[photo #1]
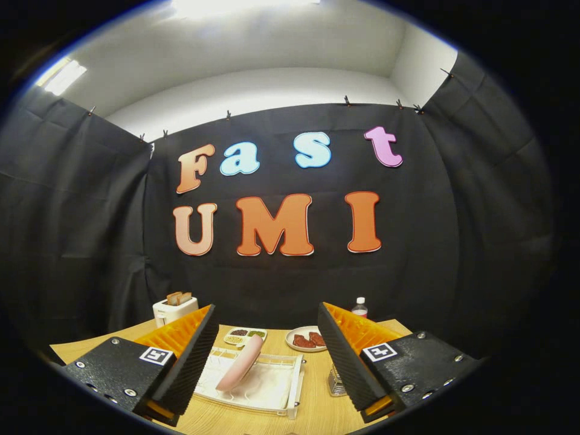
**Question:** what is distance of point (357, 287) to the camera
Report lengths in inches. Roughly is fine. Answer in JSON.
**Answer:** {"value_in": 30}

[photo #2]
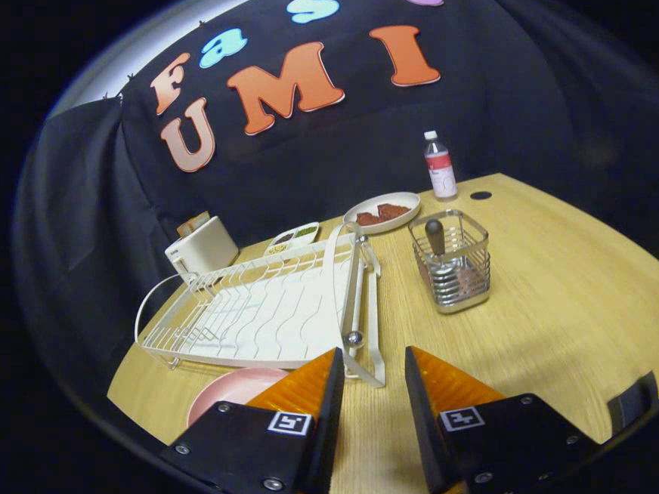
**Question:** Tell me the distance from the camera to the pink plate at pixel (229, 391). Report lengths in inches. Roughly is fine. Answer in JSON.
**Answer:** {"value_in": 9}

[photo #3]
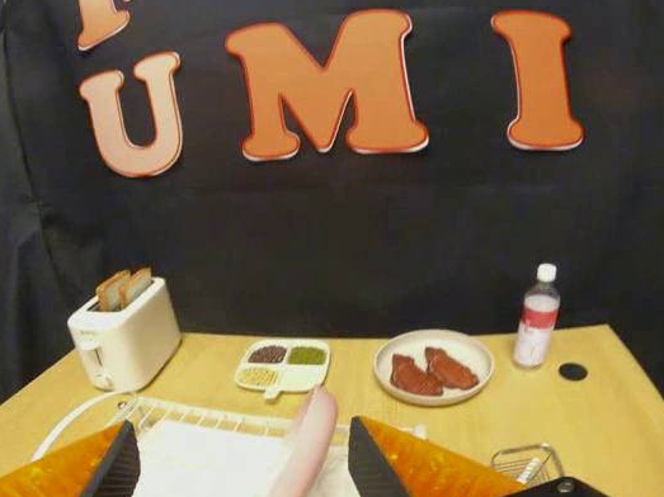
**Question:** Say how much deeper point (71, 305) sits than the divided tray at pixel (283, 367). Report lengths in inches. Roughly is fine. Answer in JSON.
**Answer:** {"value_in": 11}

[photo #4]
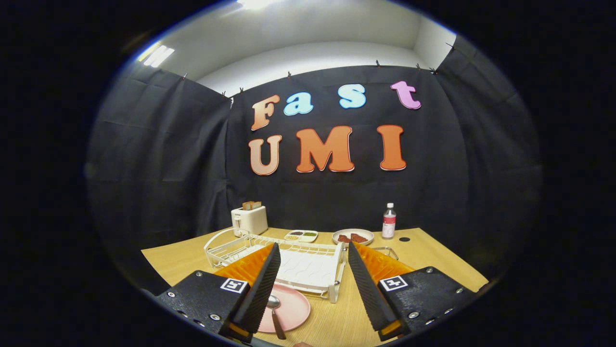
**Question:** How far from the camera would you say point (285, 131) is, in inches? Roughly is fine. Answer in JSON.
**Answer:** {"value_in": 39}

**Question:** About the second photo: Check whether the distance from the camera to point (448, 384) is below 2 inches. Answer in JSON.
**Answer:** {"value": false}

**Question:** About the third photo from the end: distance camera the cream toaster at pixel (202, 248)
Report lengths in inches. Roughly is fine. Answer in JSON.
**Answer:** {"value_in": 24}

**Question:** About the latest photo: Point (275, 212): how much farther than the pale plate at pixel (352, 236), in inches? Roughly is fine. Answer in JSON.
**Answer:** {"value_in": 12}

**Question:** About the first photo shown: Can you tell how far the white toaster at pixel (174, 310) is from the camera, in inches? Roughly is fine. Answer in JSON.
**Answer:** {"value_in": 20}

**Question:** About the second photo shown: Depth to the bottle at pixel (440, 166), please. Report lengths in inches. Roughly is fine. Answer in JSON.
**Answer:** {"value_in": 19}

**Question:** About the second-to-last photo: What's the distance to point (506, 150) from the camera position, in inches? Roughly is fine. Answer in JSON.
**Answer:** {"value_in": 27}

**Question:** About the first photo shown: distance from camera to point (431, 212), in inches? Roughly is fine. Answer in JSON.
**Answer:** {"value_in": 31}

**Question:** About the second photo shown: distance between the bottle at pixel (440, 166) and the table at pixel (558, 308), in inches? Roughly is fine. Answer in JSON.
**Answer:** {"value_in": 17}

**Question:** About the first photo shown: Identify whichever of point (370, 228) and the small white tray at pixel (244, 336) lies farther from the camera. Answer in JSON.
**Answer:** {"value": "point (370, 228)"}

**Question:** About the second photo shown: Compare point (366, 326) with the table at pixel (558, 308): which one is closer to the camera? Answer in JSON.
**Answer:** {"value": "table at pixel (558, 308)"}

